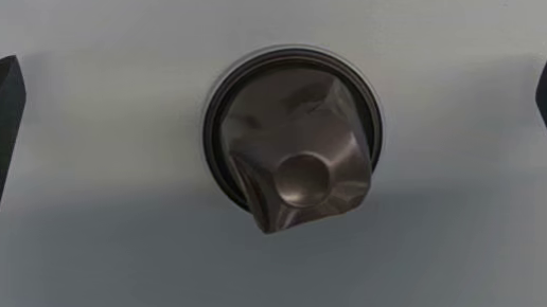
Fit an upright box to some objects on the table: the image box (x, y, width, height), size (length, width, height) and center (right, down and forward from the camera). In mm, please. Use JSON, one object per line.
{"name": "brown coffee capsule", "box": [204, 47, 178, 187], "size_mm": [34, 25, 29], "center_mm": [3, -5, 121]}

